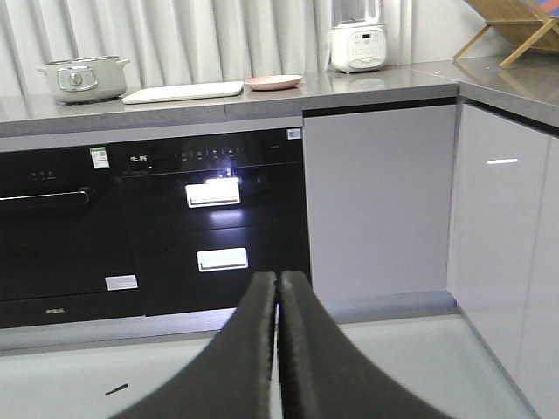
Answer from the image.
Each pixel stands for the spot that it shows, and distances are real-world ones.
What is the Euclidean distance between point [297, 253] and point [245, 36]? About 3.1 ft.
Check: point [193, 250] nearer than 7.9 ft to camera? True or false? True.
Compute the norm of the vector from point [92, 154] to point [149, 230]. About 1.0 ft.
